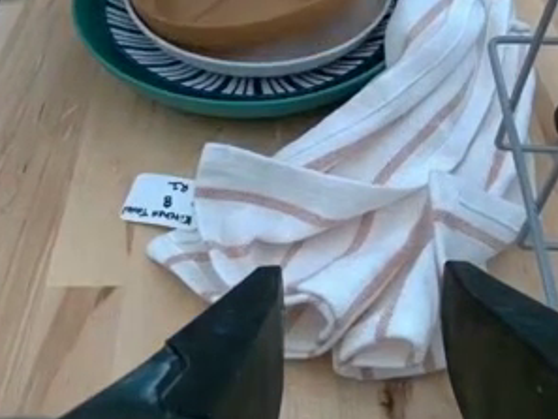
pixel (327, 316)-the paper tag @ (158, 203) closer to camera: Pixel (327, 316)
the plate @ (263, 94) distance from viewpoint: 38.0cm
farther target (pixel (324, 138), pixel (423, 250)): Pixel (324, 138)
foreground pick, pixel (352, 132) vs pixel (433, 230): Pixel (433, 230)
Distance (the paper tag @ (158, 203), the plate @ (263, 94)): 9.3cm
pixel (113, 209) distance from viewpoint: 37.0cm
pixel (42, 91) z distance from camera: 43.5cm
